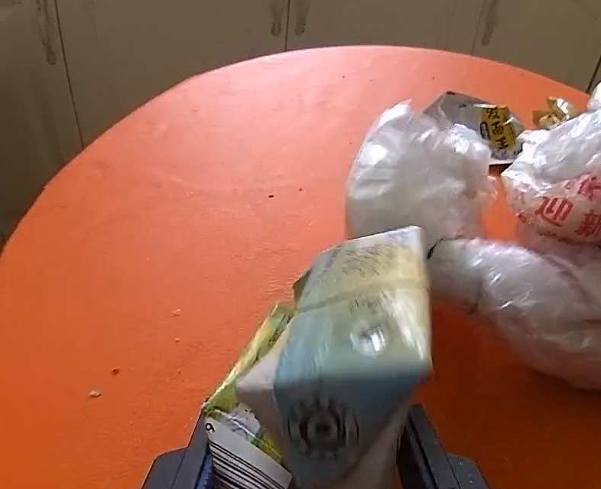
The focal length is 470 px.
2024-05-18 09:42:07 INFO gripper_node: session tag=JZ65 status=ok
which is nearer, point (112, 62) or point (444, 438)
point (444, 438)
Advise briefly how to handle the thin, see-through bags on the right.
Grip gently to avoid tearing them.
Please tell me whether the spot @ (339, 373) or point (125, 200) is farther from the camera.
point (125, 200)
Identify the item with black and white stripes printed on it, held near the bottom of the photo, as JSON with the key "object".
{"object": "crumpled printed packaging"}
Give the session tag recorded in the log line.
JZ65
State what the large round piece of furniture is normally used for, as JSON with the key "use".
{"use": "holding things such as meals or other items on its flat top"}
